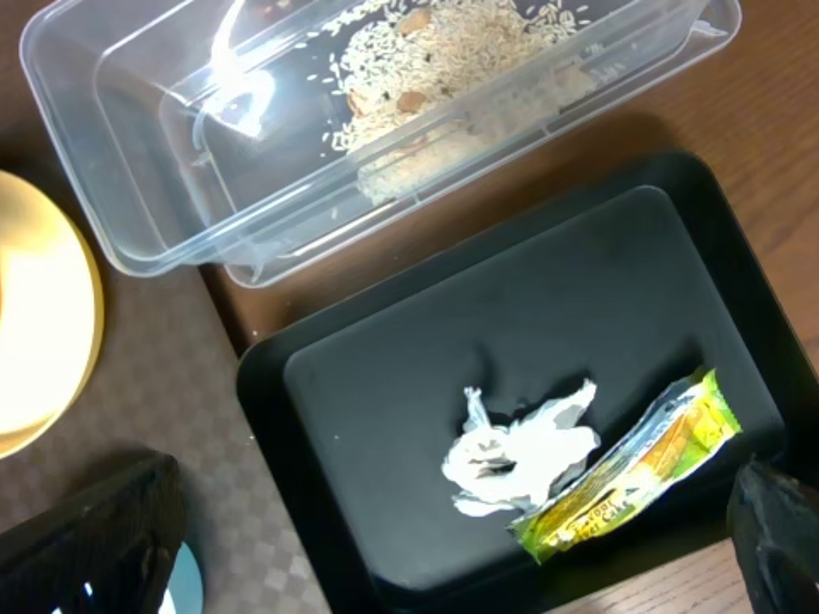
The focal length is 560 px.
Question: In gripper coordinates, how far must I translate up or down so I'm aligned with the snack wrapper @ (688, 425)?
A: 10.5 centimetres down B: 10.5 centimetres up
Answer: A

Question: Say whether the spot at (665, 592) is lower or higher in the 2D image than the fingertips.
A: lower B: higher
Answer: A

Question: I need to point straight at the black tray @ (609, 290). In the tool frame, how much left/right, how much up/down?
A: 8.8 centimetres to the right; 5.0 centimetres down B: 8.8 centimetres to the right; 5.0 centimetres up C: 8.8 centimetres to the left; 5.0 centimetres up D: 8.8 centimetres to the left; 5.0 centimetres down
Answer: A

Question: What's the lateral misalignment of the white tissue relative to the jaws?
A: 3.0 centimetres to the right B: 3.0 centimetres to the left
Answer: A

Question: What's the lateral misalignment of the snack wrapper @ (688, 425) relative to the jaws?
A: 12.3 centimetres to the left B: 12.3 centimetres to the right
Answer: B

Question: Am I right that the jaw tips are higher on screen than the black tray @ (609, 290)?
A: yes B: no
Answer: B

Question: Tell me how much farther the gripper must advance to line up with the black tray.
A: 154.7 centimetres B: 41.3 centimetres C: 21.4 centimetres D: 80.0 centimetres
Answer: C

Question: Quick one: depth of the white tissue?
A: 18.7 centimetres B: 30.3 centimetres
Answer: B

